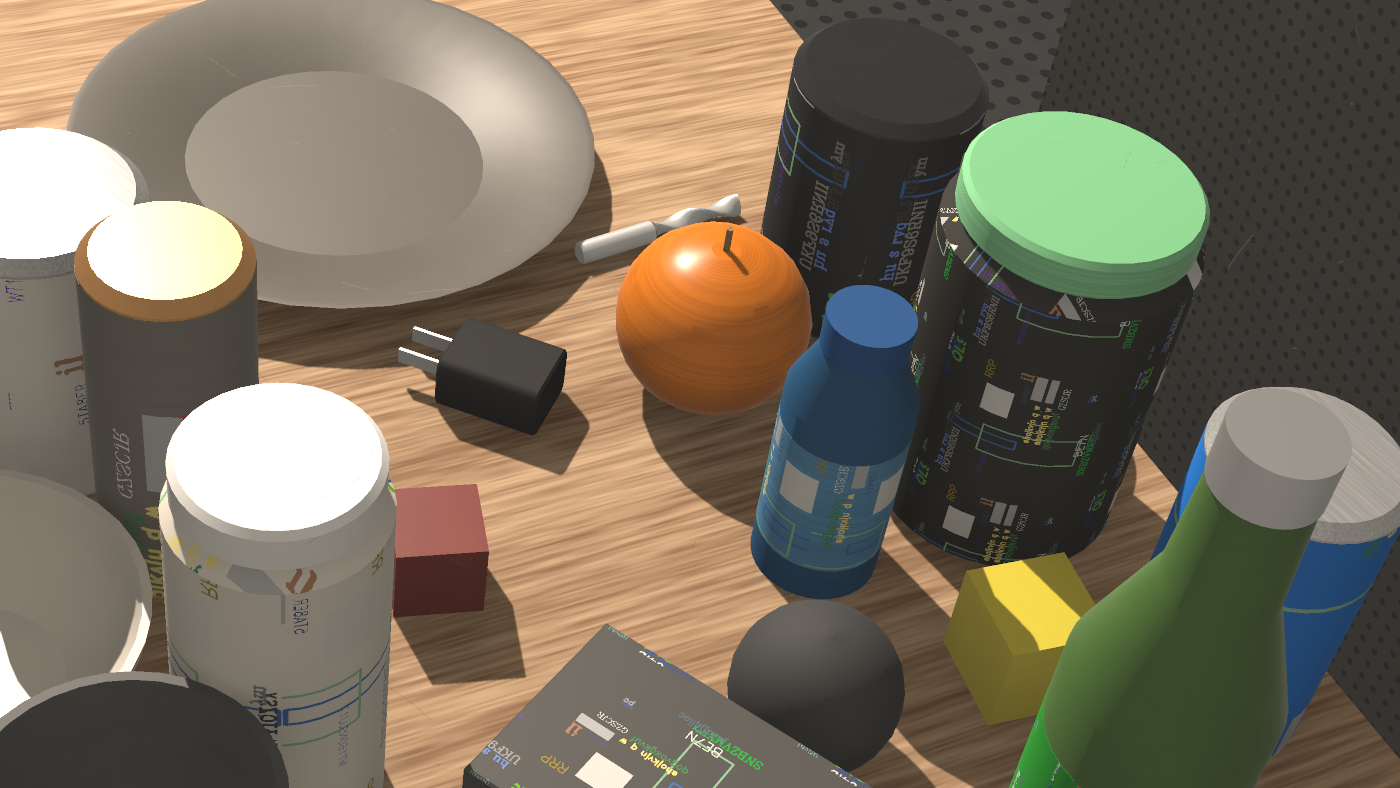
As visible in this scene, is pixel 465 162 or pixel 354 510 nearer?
pixel 354 510

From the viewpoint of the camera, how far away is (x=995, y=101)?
223.6cm

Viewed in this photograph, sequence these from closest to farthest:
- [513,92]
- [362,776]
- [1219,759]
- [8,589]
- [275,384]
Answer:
1. [1219,759]
2. [275,384]
3. [362,776]
4. [8,589]
5. [513,92]

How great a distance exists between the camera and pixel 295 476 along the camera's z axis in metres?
0.56

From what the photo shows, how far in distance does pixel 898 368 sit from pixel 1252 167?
0.55m

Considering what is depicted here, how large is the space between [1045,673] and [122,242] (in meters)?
0.33

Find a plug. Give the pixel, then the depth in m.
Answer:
(493,373), 0.782 m

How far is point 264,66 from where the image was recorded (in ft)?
3.02

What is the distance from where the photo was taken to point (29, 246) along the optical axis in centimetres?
66.9

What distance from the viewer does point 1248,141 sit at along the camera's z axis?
1177 mm

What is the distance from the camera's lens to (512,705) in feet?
2.31

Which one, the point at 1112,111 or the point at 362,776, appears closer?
the point at 362,776

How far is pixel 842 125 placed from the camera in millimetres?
778

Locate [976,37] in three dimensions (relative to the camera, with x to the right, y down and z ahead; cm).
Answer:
(29.8, -38.4, 231.6)

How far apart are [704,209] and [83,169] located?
0.904ft

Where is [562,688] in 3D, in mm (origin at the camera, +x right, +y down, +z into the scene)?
(-40, 85, 619)

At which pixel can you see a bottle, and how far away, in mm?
[1197, 621], 529 mm

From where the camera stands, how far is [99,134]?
0.86 meters

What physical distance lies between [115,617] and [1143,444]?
31.30 inches
